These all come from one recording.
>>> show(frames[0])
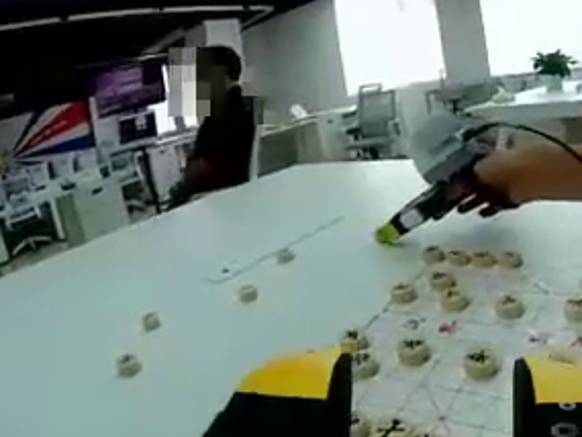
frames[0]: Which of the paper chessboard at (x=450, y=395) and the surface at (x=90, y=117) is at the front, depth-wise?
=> The paper chessboard at (x=450, y=395)
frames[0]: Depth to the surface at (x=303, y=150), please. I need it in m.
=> 4.44m
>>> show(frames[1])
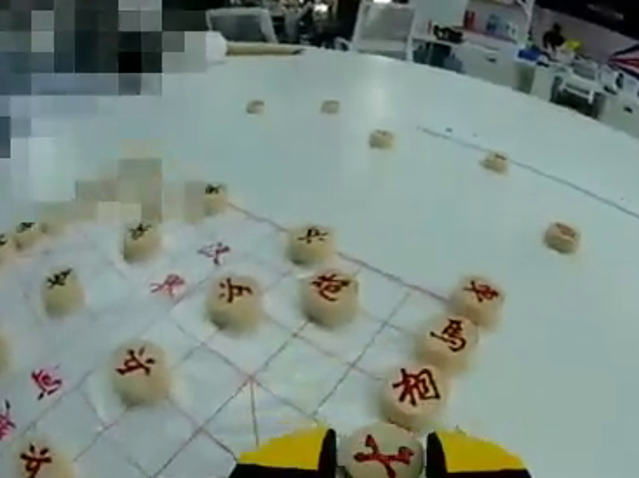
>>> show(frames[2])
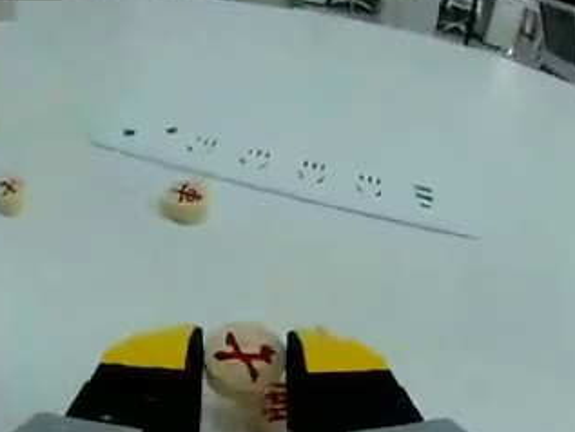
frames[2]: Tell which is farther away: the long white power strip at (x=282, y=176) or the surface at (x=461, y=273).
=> The long white power strip at (x=282, y=176)
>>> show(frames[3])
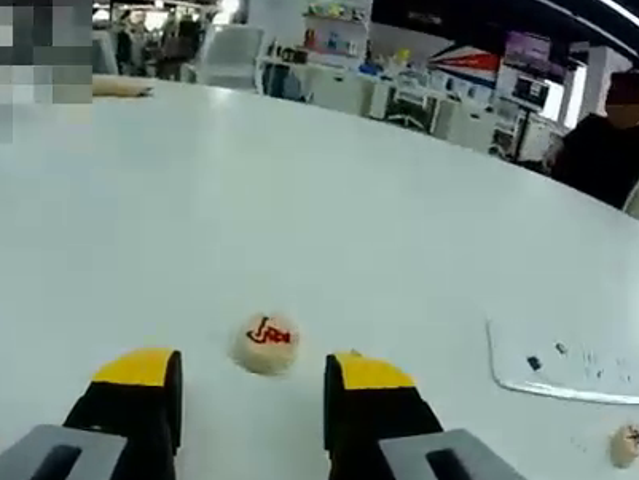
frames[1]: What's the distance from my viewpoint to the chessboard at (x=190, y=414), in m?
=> 0.13m
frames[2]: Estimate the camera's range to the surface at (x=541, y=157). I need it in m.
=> 0.35m
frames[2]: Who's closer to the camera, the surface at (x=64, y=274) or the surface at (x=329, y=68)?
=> The surface at (x=64, y=274)
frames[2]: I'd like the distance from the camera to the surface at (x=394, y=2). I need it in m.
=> 2.40m
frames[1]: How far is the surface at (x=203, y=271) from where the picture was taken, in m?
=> 0.20m
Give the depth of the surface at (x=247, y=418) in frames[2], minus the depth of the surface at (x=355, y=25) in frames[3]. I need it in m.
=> -2.89m
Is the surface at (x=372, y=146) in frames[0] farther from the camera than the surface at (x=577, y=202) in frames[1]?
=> Yep
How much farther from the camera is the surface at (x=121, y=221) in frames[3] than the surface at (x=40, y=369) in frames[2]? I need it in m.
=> 0.07m
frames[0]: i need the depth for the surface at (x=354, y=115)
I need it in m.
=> 4.51m
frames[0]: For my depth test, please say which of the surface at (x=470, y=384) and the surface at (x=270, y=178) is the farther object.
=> The surface at (x=270, y=178)
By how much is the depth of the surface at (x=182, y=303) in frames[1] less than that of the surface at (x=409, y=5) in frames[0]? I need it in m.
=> 4.66m
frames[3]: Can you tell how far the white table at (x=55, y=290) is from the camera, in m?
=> 0.13m
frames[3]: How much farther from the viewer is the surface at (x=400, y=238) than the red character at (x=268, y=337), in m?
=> 0.12m
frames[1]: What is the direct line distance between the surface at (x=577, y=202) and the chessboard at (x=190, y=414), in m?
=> 0.36m
